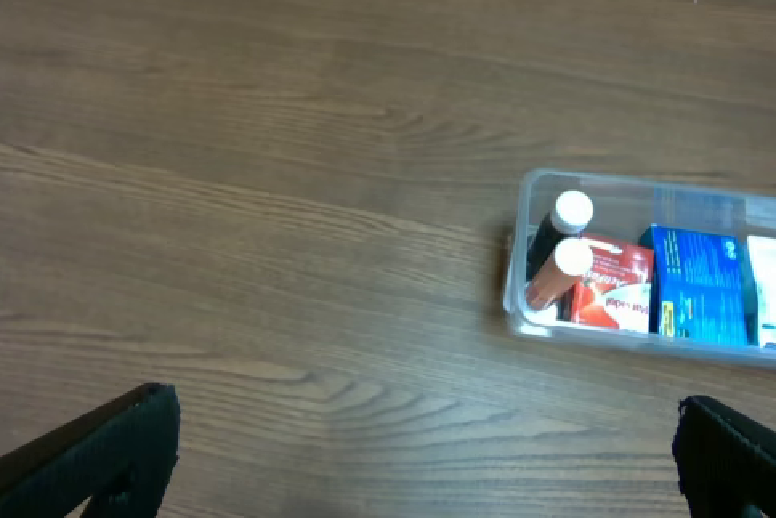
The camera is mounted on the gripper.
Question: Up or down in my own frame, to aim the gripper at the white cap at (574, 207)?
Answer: Down

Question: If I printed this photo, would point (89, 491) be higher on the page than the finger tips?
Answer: No

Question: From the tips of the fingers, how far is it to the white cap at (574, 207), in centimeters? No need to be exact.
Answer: Approximately 33 centimeters

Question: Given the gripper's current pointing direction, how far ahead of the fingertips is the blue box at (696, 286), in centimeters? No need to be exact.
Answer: Approximately 33 centimeters

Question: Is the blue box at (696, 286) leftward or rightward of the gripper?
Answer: Right

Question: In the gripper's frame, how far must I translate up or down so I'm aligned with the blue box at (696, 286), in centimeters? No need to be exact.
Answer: 18 centimeters down

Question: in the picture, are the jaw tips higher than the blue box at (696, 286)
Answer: No

